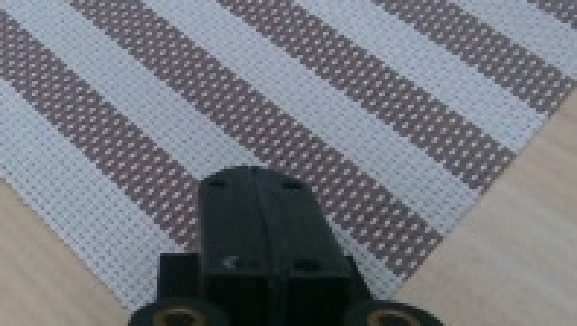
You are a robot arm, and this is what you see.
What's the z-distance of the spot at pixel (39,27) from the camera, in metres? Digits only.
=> 0.134
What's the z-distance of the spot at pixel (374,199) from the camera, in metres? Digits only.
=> 0.123
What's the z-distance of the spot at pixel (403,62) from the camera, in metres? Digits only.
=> 0.138
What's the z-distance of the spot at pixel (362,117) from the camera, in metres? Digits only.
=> 0.131
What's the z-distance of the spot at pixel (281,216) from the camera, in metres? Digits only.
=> 0.086
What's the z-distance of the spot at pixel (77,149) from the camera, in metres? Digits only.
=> 0.122
